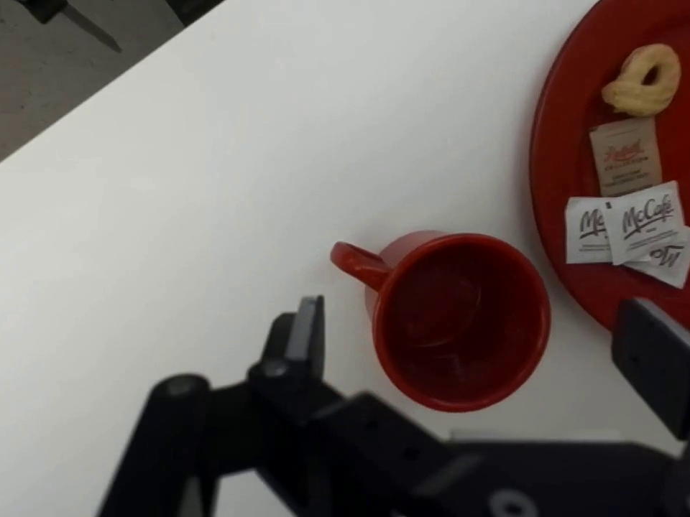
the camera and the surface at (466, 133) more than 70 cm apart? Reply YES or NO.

NO.

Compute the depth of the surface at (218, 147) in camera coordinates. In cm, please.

Approximately 32.7 cm.

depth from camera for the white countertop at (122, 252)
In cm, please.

Approximately 33.0 cm.

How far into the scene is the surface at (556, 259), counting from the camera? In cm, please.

Approximately 33.5 cm.

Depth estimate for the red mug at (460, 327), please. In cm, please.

Approximately 34.5 cm.

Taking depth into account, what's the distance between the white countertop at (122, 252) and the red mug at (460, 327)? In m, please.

Approximately 0.219 m.

